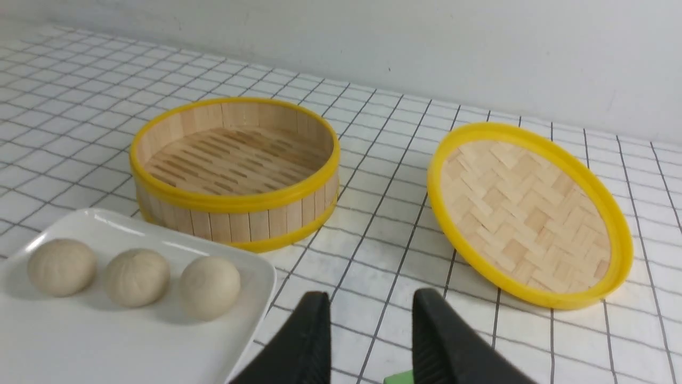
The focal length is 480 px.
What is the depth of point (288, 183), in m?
0.53
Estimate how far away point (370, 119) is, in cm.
72.6
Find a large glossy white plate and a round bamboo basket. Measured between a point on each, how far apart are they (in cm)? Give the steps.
Large glossy white plate: at (76, 340), depth ≈ 38.5 cm
Round bamboo basket: at (235, 156), depth ≈ 56.5 cm
Offset in the image plane ≈ 18.2 cm
Depth offset = 56.5 - 38.5 = 18.0 cm
Distance = √(offset in the image plane² + depth offset²) = √(18.2² + 18.0²) = 25.6 cm
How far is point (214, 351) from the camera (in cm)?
38.1
